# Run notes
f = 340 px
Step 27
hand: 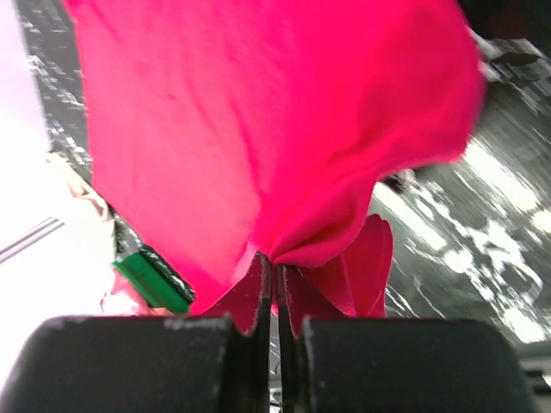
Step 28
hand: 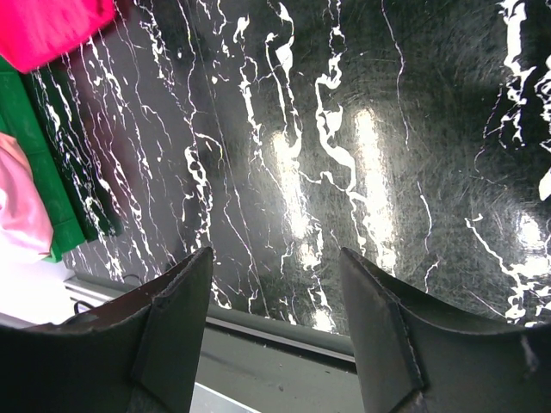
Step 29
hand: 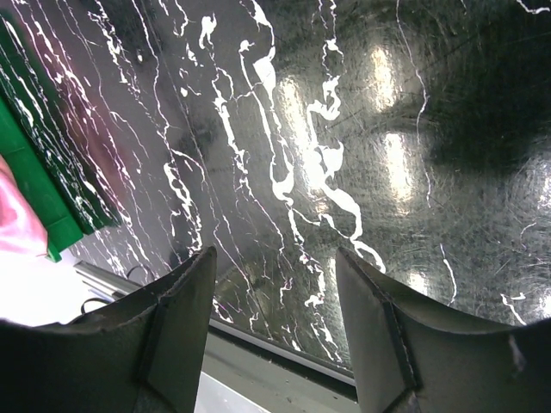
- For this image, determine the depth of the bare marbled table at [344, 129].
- 18.0 cm
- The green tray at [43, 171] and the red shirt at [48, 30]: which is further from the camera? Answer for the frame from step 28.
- the green tray
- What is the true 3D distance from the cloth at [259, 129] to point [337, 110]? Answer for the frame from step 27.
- 8.9 cm
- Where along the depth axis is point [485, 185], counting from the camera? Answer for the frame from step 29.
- 15.1 cm
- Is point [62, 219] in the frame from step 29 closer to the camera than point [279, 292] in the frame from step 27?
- no
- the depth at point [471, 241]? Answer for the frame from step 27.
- 25.6 cm
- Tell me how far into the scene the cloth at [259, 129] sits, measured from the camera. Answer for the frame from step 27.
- 31.4 cm
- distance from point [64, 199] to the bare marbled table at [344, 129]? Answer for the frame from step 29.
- 54.8 cm
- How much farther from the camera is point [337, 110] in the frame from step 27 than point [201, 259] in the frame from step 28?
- 12.0 cm
